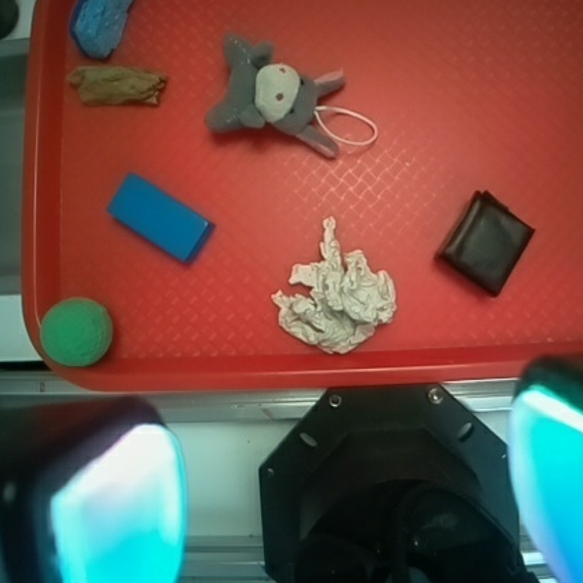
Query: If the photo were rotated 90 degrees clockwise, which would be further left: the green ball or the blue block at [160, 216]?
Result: the green ball
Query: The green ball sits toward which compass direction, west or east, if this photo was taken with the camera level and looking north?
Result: west
